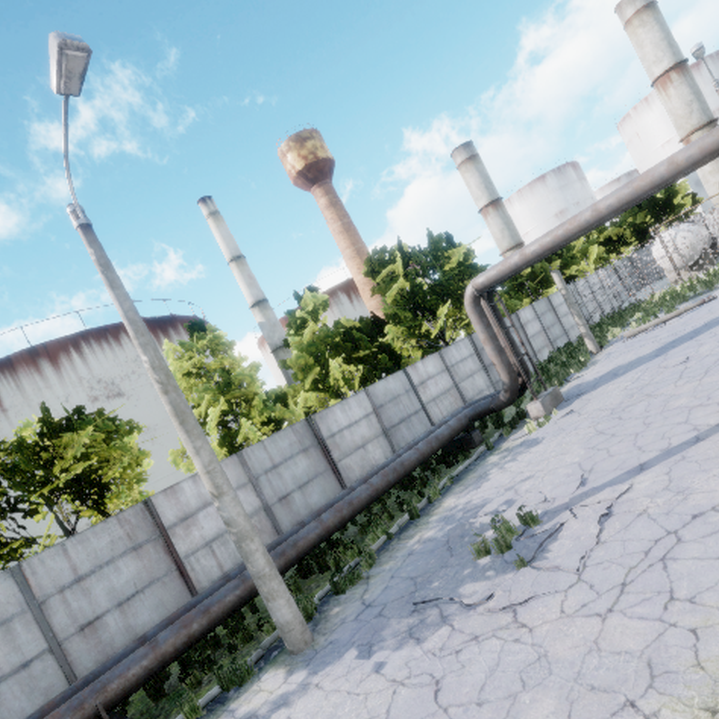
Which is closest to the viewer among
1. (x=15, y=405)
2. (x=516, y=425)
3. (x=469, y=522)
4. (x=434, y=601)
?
(x=434, y=601)

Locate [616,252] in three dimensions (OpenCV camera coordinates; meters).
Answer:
(27.47, -11.22, 51.13)

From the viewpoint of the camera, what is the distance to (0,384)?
68977 mm

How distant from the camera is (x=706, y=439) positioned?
841 cm

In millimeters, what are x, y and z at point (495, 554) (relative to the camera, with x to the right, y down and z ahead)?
(2389, 3437, 8195)

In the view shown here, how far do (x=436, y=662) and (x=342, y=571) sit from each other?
4.34 m

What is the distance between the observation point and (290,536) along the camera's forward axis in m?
12.3

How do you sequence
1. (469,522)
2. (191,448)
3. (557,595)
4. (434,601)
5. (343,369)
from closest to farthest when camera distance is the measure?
(557,595) < (434,601) < (191,448) < (469,522) < (343,369)

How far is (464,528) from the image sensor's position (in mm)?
9872

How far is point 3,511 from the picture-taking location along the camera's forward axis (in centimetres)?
1339

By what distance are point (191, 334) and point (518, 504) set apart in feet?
43.9

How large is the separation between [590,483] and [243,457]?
31.7 feet

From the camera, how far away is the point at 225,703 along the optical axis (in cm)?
800

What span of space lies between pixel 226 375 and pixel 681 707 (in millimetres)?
15813

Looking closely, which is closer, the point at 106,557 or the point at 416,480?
the point at 106,557

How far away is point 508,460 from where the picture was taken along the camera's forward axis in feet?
44.1

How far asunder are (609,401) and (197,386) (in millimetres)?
13940

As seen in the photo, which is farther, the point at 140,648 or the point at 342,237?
the point at 342,237

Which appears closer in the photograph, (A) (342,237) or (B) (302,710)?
(B) (302,710)

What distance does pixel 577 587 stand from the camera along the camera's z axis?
611cm

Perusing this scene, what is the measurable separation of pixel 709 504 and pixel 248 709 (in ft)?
24.8

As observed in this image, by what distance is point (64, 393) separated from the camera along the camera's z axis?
70.7 m

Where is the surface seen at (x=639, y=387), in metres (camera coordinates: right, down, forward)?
(8.29, 0.87, 13.91)
